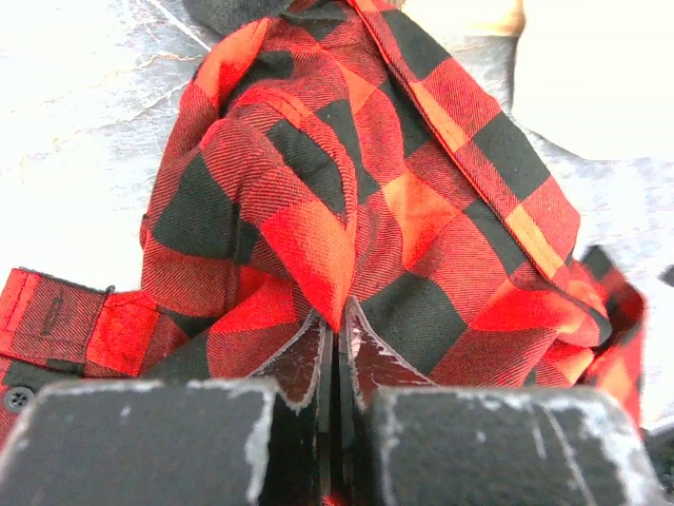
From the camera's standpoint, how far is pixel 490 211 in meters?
0.189

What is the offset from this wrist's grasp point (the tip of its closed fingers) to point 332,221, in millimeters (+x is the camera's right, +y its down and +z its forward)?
(-1, -28, -34)

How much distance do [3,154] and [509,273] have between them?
23.8cm

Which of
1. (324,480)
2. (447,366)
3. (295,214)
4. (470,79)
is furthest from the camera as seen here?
(470,79)

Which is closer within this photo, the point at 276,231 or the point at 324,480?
the point at 324,480

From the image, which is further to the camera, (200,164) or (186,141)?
(186,141)

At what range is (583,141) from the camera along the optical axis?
0.319 m

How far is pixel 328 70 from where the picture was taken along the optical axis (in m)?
0.160

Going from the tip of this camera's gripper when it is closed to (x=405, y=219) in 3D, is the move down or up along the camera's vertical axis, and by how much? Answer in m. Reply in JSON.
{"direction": "up", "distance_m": 0.033}

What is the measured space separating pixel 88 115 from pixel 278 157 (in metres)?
0.142

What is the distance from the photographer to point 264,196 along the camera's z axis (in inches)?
4.51

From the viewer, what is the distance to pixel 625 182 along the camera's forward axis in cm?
38.9

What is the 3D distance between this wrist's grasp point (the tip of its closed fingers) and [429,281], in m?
0.042

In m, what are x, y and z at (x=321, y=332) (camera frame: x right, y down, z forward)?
(-0.006, 0.021, 0.108)

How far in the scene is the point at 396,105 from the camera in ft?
0.630

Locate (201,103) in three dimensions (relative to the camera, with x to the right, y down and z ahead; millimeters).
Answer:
(-51, -53, 146)

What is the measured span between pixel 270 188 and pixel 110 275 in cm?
13.4

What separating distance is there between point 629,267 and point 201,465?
0.452 meters

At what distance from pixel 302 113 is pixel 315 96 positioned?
0.012 m

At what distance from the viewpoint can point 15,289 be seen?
185 mm

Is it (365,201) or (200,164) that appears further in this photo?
(365,201)

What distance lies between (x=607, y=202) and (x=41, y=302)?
1.416ft

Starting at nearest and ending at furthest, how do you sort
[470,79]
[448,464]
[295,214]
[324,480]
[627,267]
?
[448,464]
[324,480]
[295,214]
[470,79]
[627,267]

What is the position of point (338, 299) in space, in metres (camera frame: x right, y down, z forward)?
(-0.001, 0.013, 0.112)

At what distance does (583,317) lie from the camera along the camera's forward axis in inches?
7.19

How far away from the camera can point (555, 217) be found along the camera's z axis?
0.654 ft

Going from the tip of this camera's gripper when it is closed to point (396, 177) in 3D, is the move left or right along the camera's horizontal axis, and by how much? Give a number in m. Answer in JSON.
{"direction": "right", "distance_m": 0.025}
